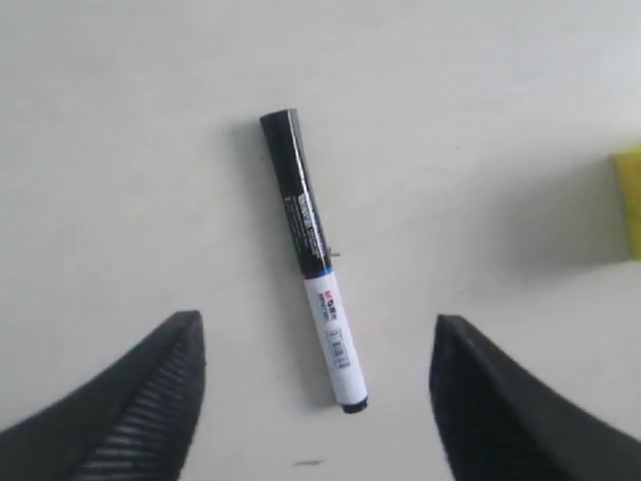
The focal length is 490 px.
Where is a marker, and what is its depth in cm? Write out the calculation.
Pixel: (281, 127)
Edge pixels: (277, 111), (353, 413)
Span in pixels = √((353 − 277)² + (413 − 111)²) = 311 px
Actual span ≈ 14.6 cm
Depth = focal length × actual span / span in pixels = 490 × 14.6 / 311 = 23.0 cm
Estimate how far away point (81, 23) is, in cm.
20.8
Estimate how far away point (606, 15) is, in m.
0.24
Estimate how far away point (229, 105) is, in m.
0.22
